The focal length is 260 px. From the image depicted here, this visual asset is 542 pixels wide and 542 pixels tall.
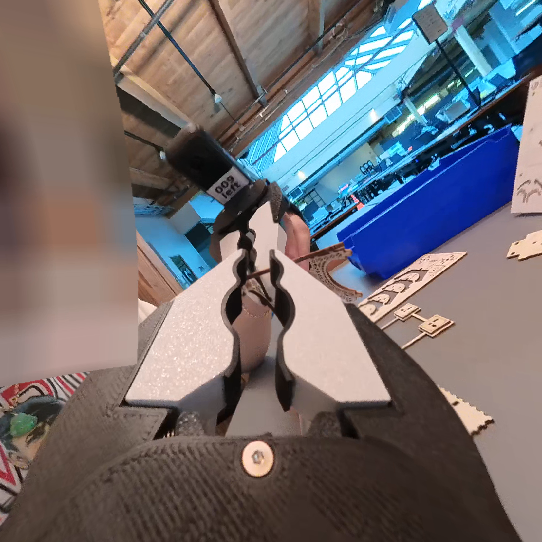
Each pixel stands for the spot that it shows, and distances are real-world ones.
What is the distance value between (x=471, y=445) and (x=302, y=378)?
0.121 ft

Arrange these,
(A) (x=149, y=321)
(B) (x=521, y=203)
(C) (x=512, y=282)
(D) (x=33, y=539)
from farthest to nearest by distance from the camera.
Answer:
(B) (x=521, y=203) > (C) (x=512, y=282) > (A) (x=149, y=321) > (D) (x=33, y=539)

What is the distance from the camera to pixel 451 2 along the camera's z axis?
4993 mm

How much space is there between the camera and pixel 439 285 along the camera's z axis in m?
0.35

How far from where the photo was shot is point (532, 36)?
13.648 ft

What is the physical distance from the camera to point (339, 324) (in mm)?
86

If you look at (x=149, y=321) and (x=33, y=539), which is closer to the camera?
(x=33, y=539)

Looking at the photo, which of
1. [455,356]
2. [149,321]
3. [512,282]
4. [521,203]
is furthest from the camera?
[521,203]

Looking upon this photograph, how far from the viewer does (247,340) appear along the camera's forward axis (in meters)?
0.44

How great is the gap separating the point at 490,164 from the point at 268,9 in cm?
446.1

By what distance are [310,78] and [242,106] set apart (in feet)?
4.27

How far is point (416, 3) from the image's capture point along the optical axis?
429.4 cm

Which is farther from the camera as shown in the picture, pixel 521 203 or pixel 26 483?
pixel 521 203

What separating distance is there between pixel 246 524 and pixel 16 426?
332 millimetres

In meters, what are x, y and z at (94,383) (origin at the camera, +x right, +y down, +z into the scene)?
(-0.045, 0.029, 0.064)

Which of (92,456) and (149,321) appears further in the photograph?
(149,321)

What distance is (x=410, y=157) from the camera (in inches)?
156.40

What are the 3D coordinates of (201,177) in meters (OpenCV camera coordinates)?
(-0.071, -0.093, 0.263)

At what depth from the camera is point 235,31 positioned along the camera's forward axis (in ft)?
10.21

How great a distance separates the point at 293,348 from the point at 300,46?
587.5cm

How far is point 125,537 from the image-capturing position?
3.9cm

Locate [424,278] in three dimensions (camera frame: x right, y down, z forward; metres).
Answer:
(0.216, 0.012, 0.387)
